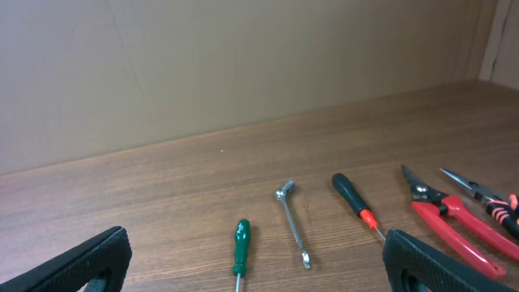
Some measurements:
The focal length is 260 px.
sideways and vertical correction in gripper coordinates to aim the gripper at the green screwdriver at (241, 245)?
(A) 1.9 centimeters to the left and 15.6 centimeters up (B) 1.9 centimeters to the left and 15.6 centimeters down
(B) 1.9 centimeters to the left and 15.6 centimeters down
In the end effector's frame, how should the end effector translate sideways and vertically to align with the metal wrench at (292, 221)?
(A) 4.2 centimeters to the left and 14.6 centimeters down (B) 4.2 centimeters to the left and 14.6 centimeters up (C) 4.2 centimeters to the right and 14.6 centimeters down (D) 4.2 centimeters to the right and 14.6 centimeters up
(C) 4.2 centimeters to the right and 14.6 centimeters down
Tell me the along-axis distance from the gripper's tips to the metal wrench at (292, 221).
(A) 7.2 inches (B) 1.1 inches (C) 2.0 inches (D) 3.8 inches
(A) 7.2 inches
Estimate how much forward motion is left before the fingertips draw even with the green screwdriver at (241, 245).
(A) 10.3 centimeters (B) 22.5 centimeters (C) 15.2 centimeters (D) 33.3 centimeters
(C) 15.2 centimeters
